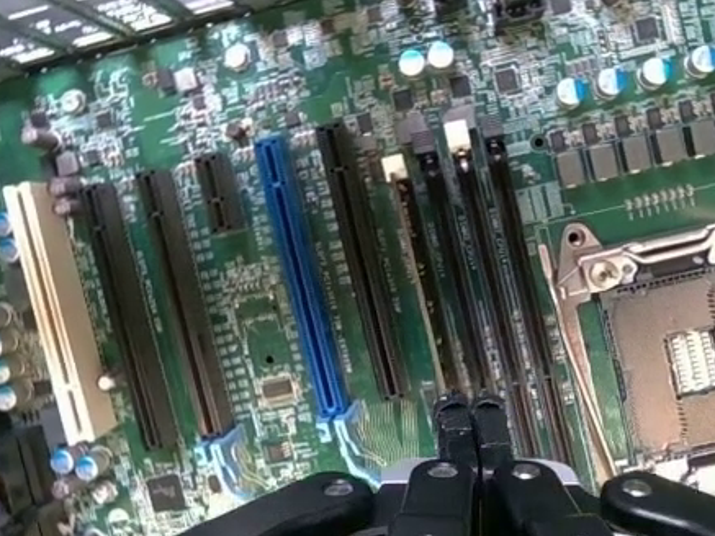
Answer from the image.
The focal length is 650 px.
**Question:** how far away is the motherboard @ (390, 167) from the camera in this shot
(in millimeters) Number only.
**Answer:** 188

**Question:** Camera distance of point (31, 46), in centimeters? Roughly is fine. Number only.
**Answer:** 21

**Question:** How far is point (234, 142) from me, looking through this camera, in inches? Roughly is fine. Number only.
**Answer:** 9

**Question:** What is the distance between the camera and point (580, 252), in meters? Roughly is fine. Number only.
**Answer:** 0.20

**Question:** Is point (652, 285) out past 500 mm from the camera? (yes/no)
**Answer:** no

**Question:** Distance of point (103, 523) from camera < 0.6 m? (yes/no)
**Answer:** yes

